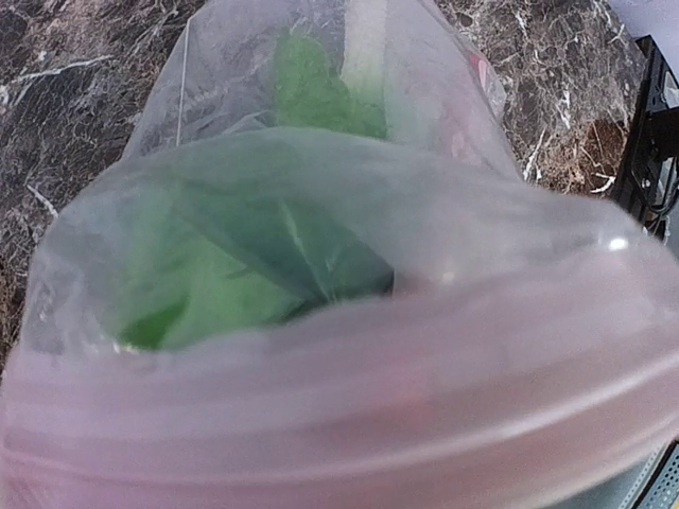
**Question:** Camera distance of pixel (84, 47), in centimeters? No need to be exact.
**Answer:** I'd estimate 19 centimeters.

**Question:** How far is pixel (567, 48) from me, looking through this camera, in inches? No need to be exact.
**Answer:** About 12 inches from the camera.

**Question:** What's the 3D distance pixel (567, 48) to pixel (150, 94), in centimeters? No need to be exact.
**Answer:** Just about 41 centimeters.

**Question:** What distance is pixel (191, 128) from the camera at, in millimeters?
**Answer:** Maybe 208 millimeters.

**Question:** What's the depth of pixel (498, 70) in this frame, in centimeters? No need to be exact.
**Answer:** Its depth is about 27 centimeters.

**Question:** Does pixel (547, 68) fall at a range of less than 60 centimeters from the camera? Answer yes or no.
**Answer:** yes

